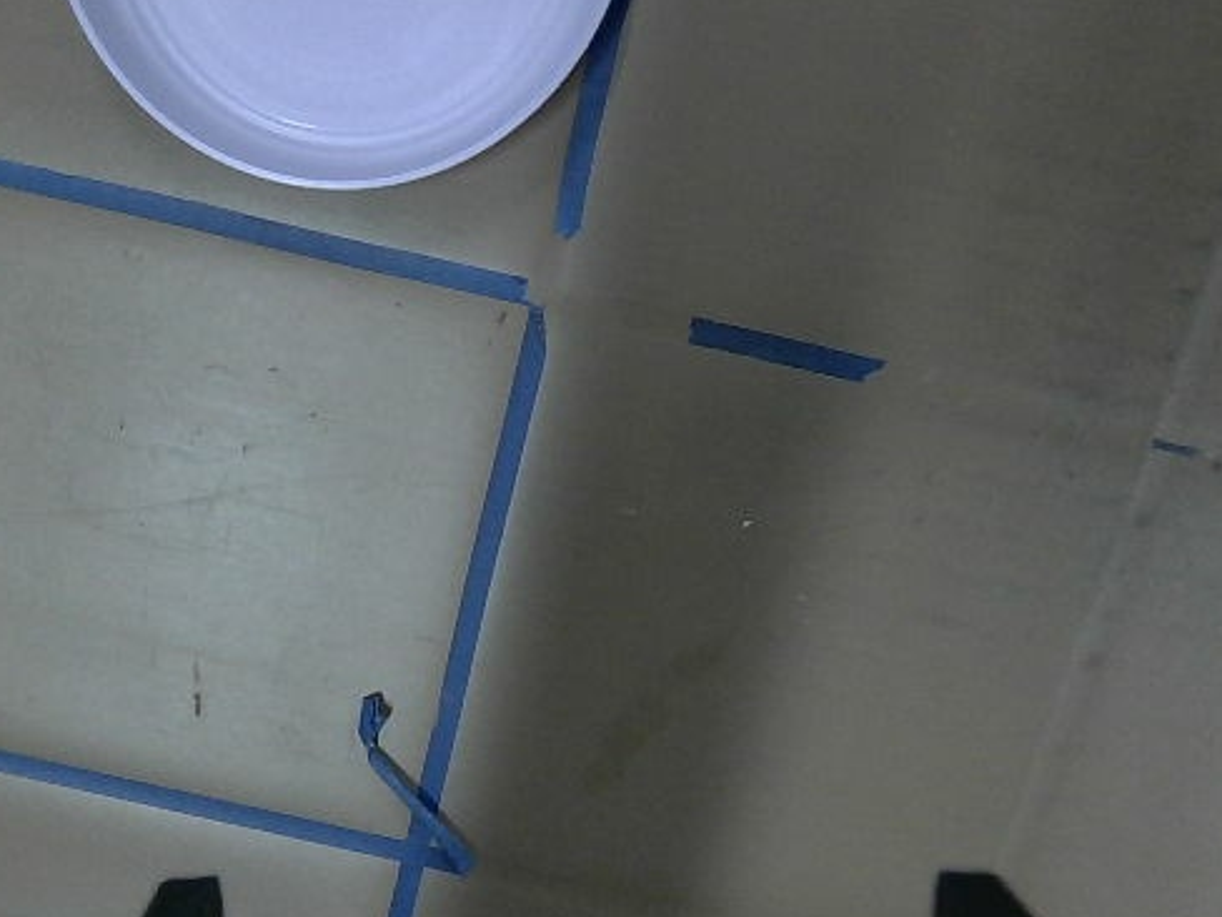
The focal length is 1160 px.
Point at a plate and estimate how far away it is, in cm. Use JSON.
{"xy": [334, 26], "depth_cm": 41.6}
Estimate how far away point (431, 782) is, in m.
0.484
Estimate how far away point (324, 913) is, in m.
0.500
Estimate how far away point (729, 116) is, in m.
0.423
